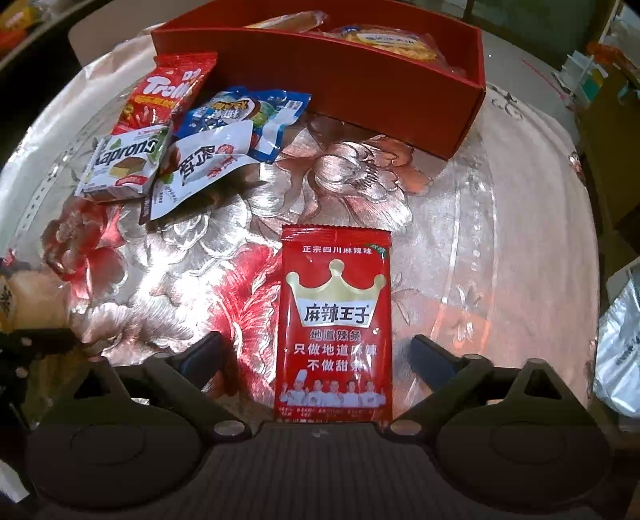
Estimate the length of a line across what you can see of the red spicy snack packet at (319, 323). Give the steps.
Physical span ≈ 5.6 cm
Endpoints: (278, 323), (390, 323)
Span in the image = 390 − 278 = 112 px
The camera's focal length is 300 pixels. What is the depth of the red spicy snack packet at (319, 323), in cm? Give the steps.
Depth = focal length × physical span ÷ span in the image = 300 × 5.6 ÷ 112 = 15.0 cm
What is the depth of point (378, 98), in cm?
17.8
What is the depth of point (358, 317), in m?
0.145
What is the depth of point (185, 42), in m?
0.178
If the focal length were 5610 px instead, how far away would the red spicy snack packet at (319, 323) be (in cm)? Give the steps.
Depth = focal length × physical span ÷ span in the image = 5610 × 5.6 ÷ 112 = 280.5 cm
